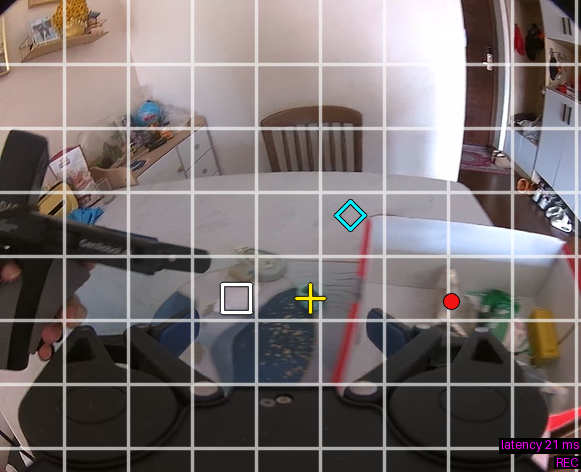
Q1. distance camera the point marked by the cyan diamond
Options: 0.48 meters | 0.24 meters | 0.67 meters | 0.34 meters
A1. 0.48 meters

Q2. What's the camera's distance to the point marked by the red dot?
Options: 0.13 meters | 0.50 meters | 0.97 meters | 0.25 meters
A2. 0.25 meters

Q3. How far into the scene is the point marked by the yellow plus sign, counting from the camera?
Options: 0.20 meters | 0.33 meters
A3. 0.33 meters

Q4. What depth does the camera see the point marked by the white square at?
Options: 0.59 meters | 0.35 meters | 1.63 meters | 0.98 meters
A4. 0.35 meters

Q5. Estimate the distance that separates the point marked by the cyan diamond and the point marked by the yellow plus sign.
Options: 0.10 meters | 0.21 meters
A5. 0.21 meters

